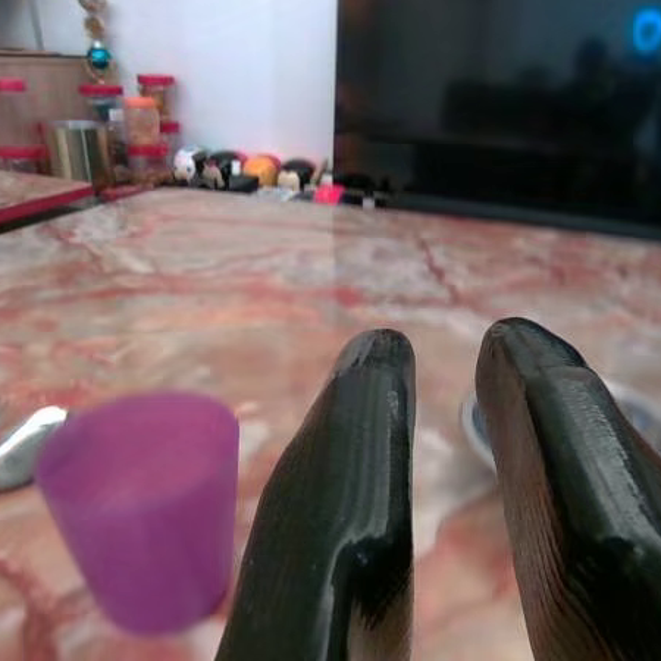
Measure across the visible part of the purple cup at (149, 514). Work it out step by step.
Physical size ~ 6.7 cm
Edges: (52, 514), (234, 514)
Apparent size = 234 - 52 = 182 px
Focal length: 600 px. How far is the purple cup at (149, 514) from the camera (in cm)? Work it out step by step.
Depth = focal length * physical size / apparent size = 600 * 6.7 / 182 = 22.1 cm
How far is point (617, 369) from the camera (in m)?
0.493
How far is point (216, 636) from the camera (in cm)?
25.1
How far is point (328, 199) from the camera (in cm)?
137.8
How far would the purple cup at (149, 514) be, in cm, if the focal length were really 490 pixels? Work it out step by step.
Depth = focal length * physical size / apparent size = 490 * 6.7 / 182 = 18.0 cm
